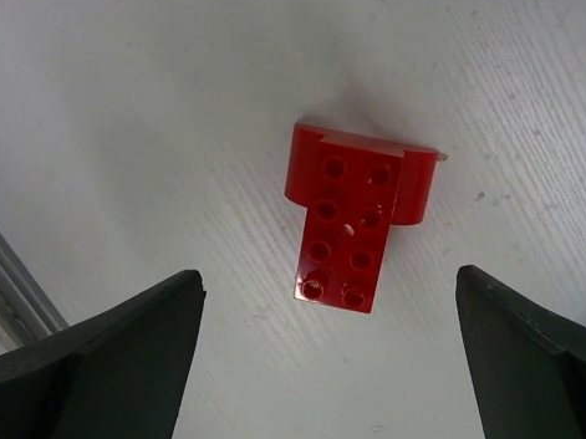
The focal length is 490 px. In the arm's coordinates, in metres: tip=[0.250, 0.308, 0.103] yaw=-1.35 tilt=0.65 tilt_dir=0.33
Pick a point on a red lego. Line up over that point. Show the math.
Red lego: at (352, 215)
Going straight down, the gripper lands at: (339, 246)
Offset right in the image ≈ 0.005 m
Offset up in the image ≈ 0.012 m
Image right, in the arm's axes = (cos(yaw), sin(yaw)) = (cos(-1.35), sin(-1.35)) = (0.219, -0.976)
Image up, in the arm's axes = (-sin(yaw), cos(yaw)) = (0.976, 0.219)
Move = offset right × image right + offset up × image up = 0.005 × (0.219, -0.976) + 0.012 × (0.976, 0.219) = (0.013, -0.002) m
Target = tip + move = (0.250, 0.308) + (0.013, -0.002) = (0.263, 0.306) m
Length of the move = √(0.013² + (-0.002)²) = 0.013 m
Lined up before moving (within 0.02 m)? 0.013 < 0.02, so yes
